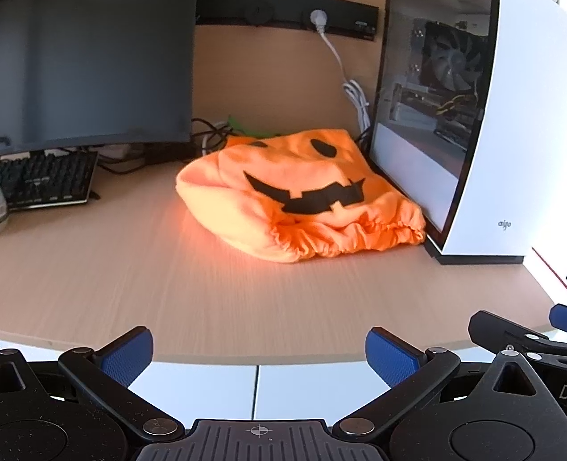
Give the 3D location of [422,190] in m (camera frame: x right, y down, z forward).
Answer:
(0.218, -0.063, 0.488)

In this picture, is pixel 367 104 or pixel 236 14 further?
pixel 367 104

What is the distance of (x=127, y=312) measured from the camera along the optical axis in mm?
295

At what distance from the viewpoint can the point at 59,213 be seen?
43.8 cm

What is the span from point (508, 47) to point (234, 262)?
42.2 cm

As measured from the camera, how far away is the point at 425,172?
47.7cm

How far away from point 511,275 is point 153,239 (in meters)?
0.533

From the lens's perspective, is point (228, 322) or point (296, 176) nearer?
point (228, 322)

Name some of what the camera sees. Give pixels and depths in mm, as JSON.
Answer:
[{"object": "pumpkin garment", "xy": [302, 204], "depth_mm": 454}, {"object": "desk", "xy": [79, 276], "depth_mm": 329}]

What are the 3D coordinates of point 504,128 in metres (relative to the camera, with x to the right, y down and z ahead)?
(0.273, -0.127, 0.327)

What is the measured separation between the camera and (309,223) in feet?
1.404

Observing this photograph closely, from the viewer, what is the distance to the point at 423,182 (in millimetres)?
486

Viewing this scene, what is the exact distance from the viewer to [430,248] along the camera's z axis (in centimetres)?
44.7

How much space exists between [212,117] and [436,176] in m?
0.469

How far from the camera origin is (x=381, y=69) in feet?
1.969

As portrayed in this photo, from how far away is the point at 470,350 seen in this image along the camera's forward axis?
311 millimetres

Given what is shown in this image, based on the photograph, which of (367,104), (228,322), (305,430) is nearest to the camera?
(305,430)

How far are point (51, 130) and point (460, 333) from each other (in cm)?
67.5
